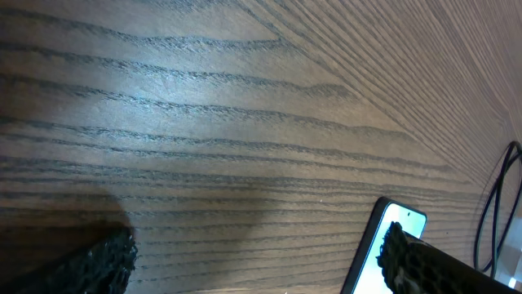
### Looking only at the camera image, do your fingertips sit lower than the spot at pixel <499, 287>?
No.

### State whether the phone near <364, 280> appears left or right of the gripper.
Right.

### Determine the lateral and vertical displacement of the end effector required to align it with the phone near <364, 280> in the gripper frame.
0.076 m to the right, then 0.098 m down.

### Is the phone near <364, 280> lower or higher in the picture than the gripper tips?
Lower.

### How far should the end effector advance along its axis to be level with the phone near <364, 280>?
0.058 m.

